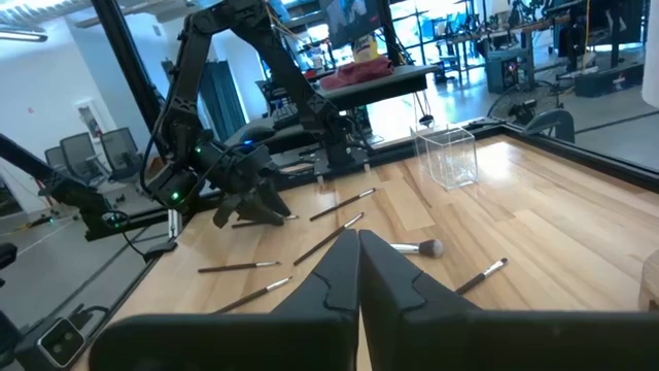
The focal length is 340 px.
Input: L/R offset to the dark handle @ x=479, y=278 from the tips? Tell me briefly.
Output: Probably 148 mm to the right.
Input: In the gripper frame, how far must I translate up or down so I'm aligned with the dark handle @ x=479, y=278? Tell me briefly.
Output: The dark handle @ x=479, y=278 is 155 mm down.
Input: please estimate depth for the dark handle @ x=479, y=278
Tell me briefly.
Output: The depth is 348 mm.
